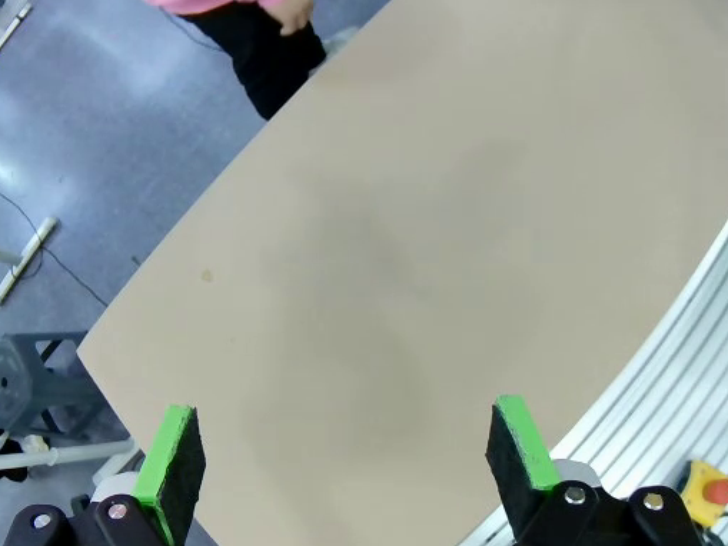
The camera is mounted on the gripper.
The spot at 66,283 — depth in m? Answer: Depth: 1.88 meters.
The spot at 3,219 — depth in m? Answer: Depth: 2.06 meters.
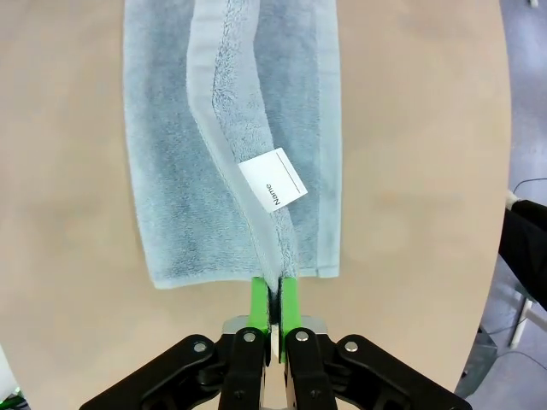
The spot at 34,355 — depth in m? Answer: Depth: 0.27 meters.
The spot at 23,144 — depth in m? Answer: Depth: 0.22 meters.
